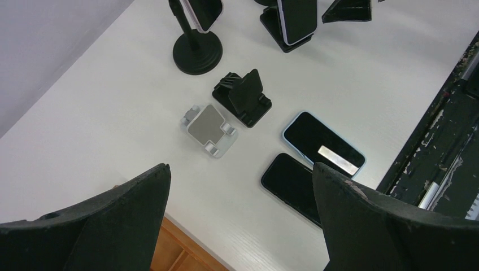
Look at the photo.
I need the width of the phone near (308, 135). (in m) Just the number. 0.07
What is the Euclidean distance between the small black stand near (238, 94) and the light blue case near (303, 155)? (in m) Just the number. 0.16
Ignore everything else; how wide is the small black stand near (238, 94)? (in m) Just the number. 0.11
